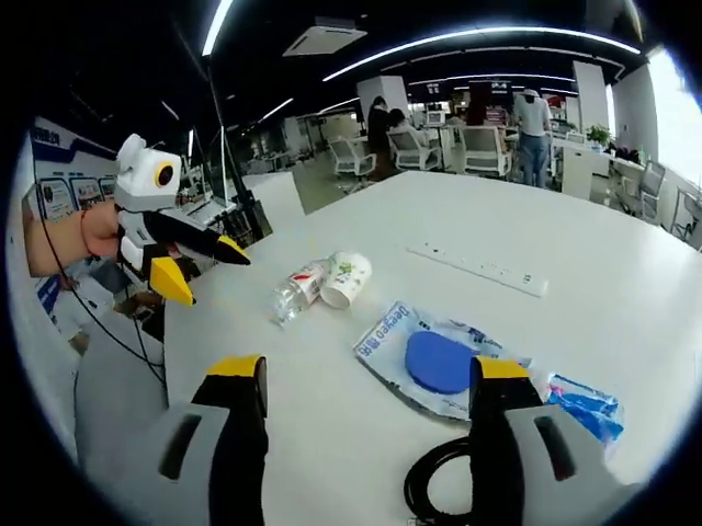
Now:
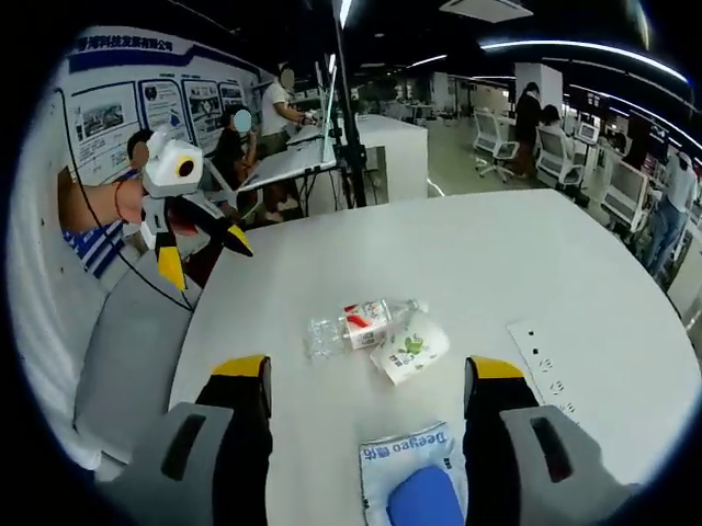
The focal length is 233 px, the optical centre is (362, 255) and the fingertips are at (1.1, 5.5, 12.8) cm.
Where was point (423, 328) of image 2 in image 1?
[347, 257]
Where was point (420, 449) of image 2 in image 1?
[397, 326]
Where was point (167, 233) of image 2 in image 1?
[156, 245]
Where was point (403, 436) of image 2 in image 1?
[377, 322]
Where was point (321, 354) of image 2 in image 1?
[287, 317]
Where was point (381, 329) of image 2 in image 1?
[319, 276]
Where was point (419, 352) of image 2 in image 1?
[351, 270]
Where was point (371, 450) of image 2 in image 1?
[364, 347]
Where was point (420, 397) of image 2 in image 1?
[371, 303]
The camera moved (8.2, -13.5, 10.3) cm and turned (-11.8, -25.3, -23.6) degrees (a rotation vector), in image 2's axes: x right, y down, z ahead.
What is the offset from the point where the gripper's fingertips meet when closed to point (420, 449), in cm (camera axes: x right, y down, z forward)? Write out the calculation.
In image 1: (397, 326)
Lens distortion: too large to triangulate
Depth ~ 17.9 cm
Right of the camera ~ 6.3 cm
Down from the camera ~ 21.2 cm
Offset = (right, down, depth) - fingertips = (6.3, 21.2, 17.9) - (1.1, 5.5, 12.8) = (5.2, 15.7, 5.1) cm
Would the fingertips close on that exact spot? no
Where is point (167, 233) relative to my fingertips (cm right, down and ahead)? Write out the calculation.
In image 1: (156, 245)
Lens distortion: noticeable, but triangulation still works here
Without the rotation = (156, 245) rotated by (11.8, 25.3, 23.6) degrees = (311, 154)
Parallax in x = 311 - 167 = 144 px
Pixels from centre = 311 - 362 = -51 px
Depth = (focal length * move right - pixels from centre * move ahead) / parallax = (233 * 8.2 - (-51) * 10.3) / 144 = (1910.6 - (-525.3)) / 144 = 2435.9 / 144 = 16.9 cm
Right of the camera ~ -19.5 cm
Down from the camera ~ -2.1 cm
Offset = (right, down, depth) - fingertips = (-19.5, -2.1, 16.9) - (1.1, 5.5, 12.8) = (-20.6, -7.6, 4.1) cm
Would the fingertips close on that exact spot? no
